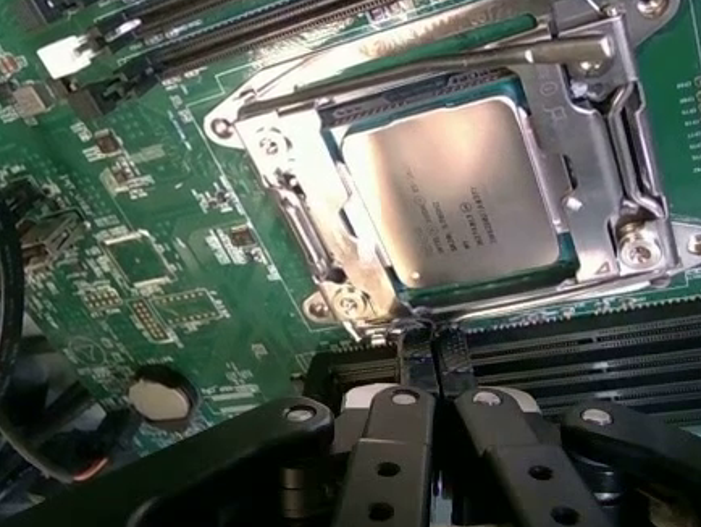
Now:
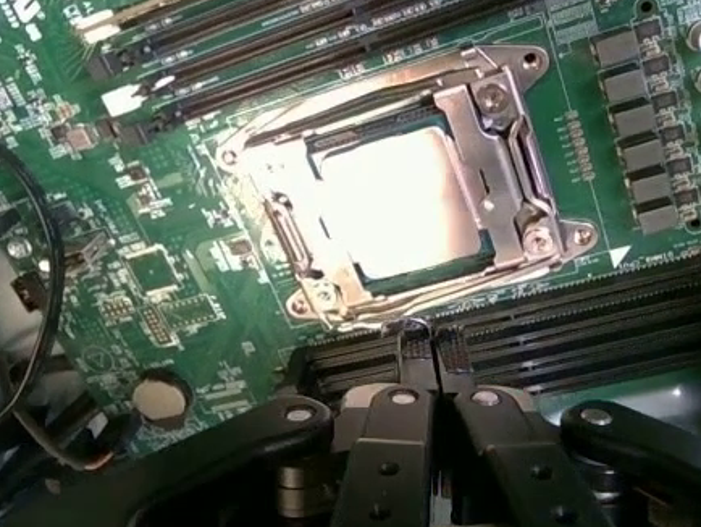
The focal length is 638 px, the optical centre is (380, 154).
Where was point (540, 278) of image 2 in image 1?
[635, 292]
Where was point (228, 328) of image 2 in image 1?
[234, 328]
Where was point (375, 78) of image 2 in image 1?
[418, 24]
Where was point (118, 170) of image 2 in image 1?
[84, 140]
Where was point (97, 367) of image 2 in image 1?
[87, 360]
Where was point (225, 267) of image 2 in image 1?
[225, 260]
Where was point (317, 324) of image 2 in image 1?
[341, 329]
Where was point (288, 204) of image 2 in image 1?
[299, 191]
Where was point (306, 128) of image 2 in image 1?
[320, 94]
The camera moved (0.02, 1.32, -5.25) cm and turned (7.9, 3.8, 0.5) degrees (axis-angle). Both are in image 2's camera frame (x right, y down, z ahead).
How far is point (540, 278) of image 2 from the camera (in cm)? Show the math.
Match in image 1: (635, 292)
Lens distortion: small
Corrected for the turn = (635, 292) rotated by (-7.9, -3.8, -0.5) degrees = (598, 381)
Disparity in y = 381 - 278 = 103 px
Pixels from centre = 381 - 154 = 227 px
Depth = (focal length · move down - pixels from centre · move ahead) / disparity = (638 · 1.32 - 227 · (-5.25)) / 103 = (842.16 - (-1191.75)) / 103 = 2033.91 / 103 = 19.7 cm
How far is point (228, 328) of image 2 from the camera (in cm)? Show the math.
Match in image 1: (234, 328)
Lens distortion: small
Corrected for the turn = (234, 328) rotated by (-7.9, -3.8, -0.5) degrees = (182, 433)
Disparity in y = 433 - 328 = 105 px
Pixels from centre = 433 - 154 = 279 px
Depth = (focal length · move down - pixels from centre · move ahead) / disparity = (638 · 1.32 - 279 · (-5.25)) / 105 = (842.16 - (-1464.75)) / 105 = 2306.91 / 105 = 22.0 cm
